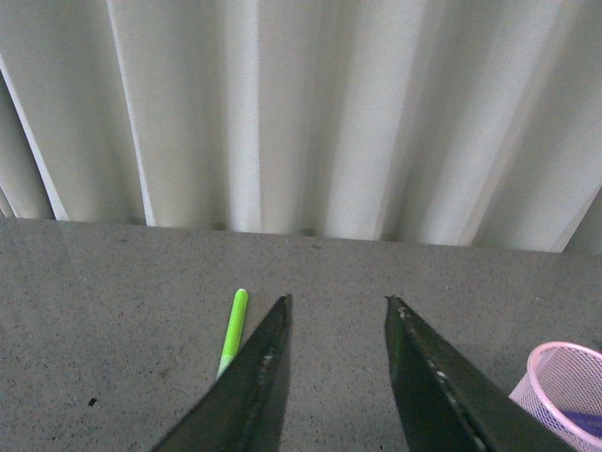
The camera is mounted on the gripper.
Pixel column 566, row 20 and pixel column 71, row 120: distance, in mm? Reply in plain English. That's roughly 609 millimetres.
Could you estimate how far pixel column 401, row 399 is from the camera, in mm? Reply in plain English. I'd estimate 87 millimetres.
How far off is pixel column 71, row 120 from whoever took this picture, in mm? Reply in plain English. About 483 millimetres from the camera.
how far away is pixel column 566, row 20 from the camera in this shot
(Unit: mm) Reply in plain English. Somewhere near 420 millimetres.
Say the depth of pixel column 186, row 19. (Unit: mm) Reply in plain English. Somewhere near 424 millimetres.
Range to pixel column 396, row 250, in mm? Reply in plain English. Around 573 millimetres.
